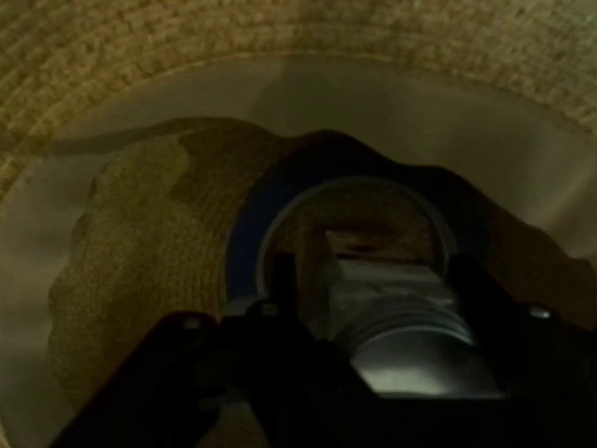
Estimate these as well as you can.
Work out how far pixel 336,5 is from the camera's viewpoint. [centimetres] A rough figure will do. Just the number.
12

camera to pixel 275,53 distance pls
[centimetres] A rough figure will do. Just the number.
12

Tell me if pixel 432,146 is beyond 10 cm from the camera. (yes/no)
yes

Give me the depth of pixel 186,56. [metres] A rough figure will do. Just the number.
0.12

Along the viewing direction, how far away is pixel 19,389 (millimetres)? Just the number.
134

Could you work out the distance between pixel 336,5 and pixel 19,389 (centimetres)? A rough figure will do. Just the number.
13

